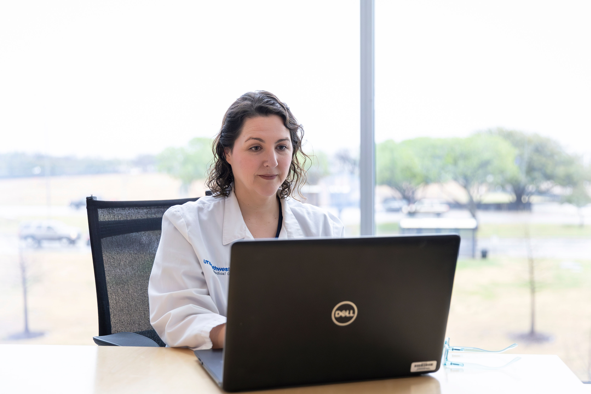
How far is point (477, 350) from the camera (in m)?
0.97
